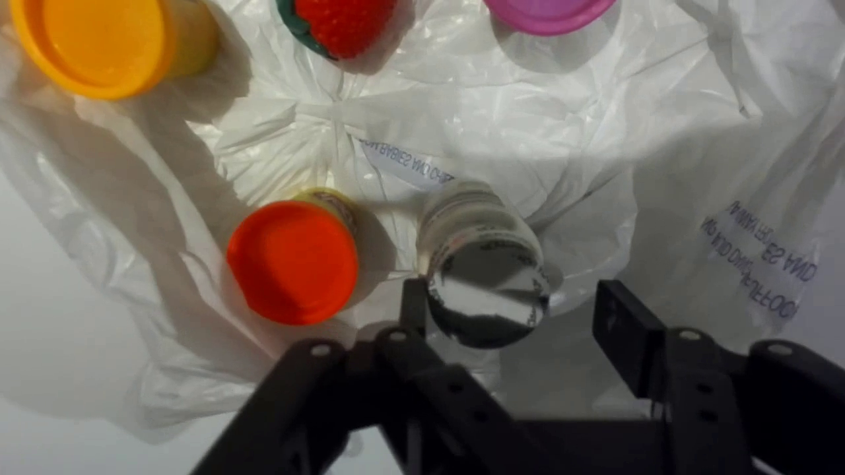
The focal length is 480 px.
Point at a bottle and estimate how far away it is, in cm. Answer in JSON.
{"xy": [484, 270], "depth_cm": 15.0}
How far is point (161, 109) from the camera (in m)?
0.215
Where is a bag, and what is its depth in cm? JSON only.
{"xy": [713, 165], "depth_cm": 19.7}
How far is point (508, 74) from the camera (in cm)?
20.8
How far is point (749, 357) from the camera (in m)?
0.118
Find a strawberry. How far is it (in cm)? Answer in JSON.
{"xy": [346, 24], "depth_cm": 17.2}
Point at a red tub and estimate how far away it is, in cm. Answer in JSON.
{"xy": [294, 264], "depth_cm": 18.9}
